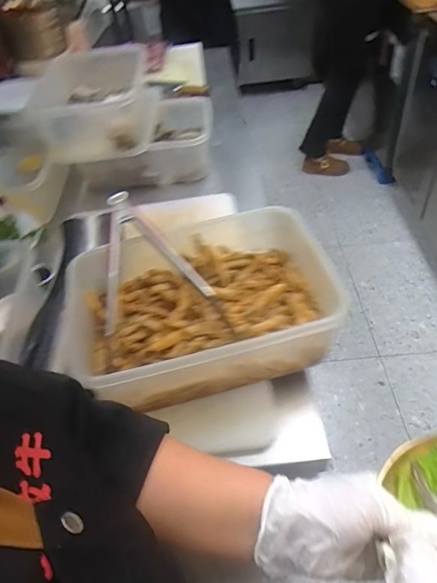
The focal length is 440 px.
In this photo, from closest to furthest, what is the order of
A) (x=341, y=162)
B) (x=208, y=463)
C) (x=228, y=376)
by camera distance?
(x=208, y=463), (x=228, y=376), (x=341, y=162)

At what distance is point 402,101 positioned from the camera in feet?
6.318

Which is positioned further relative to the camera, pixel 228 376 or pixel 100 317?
pixel 100 317

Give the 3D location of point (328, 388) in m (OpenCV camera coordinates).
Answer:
(0.372, 0.327, 1.487)

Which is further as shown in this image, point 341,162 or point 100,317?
point 341,162

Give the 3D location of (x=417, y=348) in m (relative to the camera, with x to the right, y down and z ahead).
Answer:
(0.711, 0.202, 1.566)

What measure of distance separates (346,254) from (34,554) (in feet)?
6.004

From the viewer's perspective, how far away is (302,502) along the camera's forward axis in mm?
316

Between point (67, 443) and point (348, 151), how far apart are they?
2.335 meters

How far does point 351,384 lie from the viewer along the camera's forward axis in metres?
1.492

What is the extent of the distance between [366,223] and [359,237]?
4.09 inches

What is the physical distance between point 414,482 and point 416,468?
0.036 ft

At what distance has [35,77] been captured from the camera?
1.117 metres

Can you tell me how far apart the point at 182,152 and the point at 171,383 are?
56.3cm

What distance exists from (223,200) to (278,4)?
5.979 feet

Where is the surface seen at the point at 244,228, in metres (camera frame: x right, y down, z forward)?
(0.040, -0.097, 0.679)

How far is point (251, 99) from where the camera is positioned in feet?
8.816

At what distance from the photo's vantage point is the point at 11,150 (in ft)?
3.439

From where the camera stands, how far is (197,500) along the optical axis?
0.329m

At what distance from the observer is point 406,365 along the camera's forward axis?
1532 mm

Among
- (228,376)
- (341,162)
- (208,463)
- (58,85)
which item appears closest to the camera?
(208,463)

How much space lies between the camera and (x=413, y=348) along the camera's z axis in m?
1.568

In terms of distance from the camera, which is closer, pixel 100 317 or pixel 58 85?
pixel 100 317
